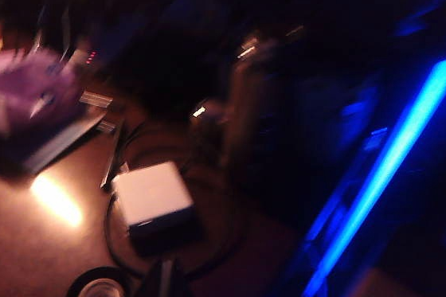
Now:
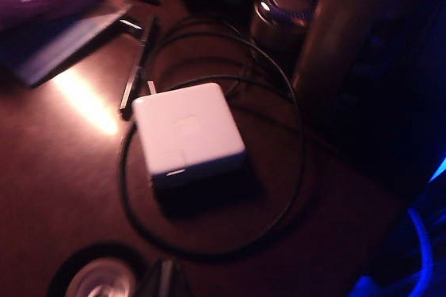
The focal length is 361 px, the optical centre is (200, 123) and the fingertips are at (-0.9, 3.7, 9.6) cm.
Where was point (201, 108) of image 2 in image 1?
[162, 179]
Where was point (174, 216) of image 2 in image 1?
[145, 255]
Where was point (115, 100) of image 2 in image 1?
[96, 181]
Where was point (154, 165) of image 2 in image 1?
[131, 219]
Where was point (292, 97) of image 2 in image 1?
[222, 169]
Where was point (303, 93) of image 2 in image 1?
[228, 166]
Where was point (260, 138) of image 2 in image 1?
[203, 198]
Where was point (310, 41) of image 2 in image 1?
[226, 133]
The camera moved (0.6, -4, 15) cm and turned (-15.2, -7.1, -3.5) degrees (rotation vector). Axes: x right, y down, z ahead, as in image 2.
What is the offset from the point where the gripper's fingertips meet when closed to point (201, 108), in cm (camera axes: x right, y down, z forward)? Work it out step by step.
Same point in image 1: (162, 179)
Lens distortion: small
Without the rotation = (162, 179) rotated by (15.2, 7.1, 3.5) degrees = (207, 81)
Shift in y = 81 - 108 = -27 px
Pixels from centre = 81 - 123 = -42 px
Depth = (focal length · move down - pixels from centre · move ahead) / shift = (361 · (-4) - (-42) · 15) / (-27) = (-1444 - (-630)) / (-27) = -814 / (-27) = 30.1 cm
Right of the camera = (x - centre x) · depth / focal length = (201 - 200) · 30.1 / 361 = 0.1 cm
Down from the camera = (y - centre y) · depth / focal length = (108 - 123) · 30.1 / 361 = -1.3 cm
Offset = (right, down, depth) - fingertips = (0.1, -1.3, 30.1) - (-0.9, 3.7, 9.6) = (1.0, -5.0, 20.5) cm
Between the fingers? no
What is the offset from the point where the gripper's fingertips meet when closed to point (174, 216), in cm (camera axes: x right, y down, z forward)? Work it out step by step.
Same point in image 1: (145, 255)
Lens distortion: small
Without the rotation = (145, 255) rotated by (15.2, 7.1, 3.5) degrees = (188, 151)
Shift in y = 151 - 216 = -65 px
Pixels from centre = 151 - 123 = 28 px
Depth = (focal length · move down - pixels from centre · move ahead) / shift = (361 · (-4) - 28 · 15) / (-65) = (-1444 - 420) / (-65) = -1864 / (-65) = 28.7 cm
Right of the camera = (x - centre x) · depth / focal length = (174 - 200) · 28.7 / 361 = -2.1 cm
Down from the camera = (y - centre y) · depth / focal length = (216 - 123) · 28.7 / 361 = 7.4 cm
Offset = (right, down, depth) - fingertips = (-2.1, 7.4, 28.7) - (-0.9, 3.7, 9.6) = (-1.2, 3.7, 19.1) cm
Between the fingers? no
